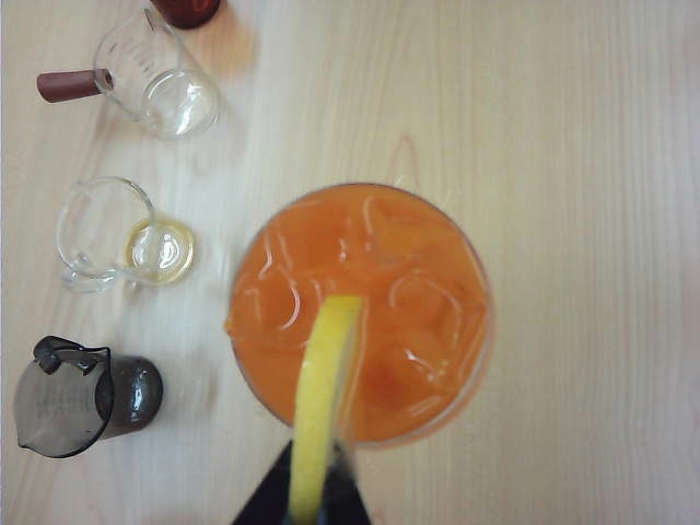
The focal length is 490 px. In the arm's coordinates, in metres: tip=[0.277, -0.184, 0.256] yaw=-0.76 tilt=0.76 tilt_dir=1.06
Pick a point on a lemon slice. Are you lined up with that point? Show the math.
Lemon slice: pixel (326, 363)
Where the gripper would land, going straight down: (310, 462)
Error right in the image ~ 0.004 m
Error up in the image ~ 0.019 m
Image right, in the arm's axes = (cos(yaw), sin(yaw)) = (cos(-0.76), sin(-0.76)) = (0.725, -0.689)
Image up, in the arm's axes = (-sin(yaw), cos(yaw)) = (0.689, 0.725)
Move = error right * image right + error up * image up = 0.004 * (0.725, -0.689) + 0.019 * (0.689, 0.725) = (0.016, 0.011) m
New position = tip + move = (0.277, -0.184) + (0.016, 0.011) = (0.293, -0.173) m
Length of the move = sqrt(0.016**2 + 0.011**2) = 0.019 m
Lined up (within 0.02 m)? 0.019 < 0.02, so yes
